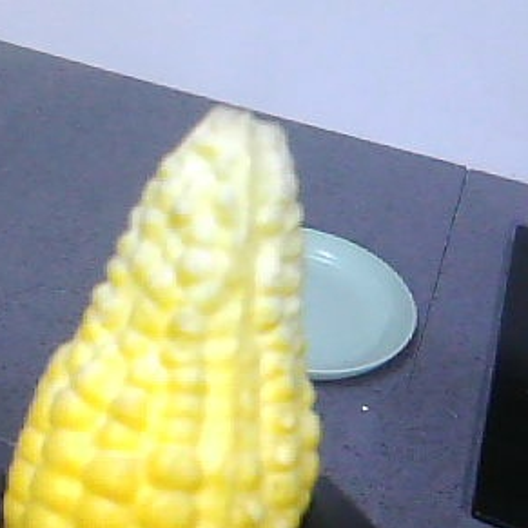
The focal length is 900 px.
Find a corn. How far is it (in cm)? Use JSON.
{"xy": [162, 476], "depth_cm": 9.1}
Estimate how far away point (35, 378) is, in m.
0.70
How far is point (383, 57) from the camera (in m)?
1.00
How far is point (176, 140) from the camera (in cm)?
101.3
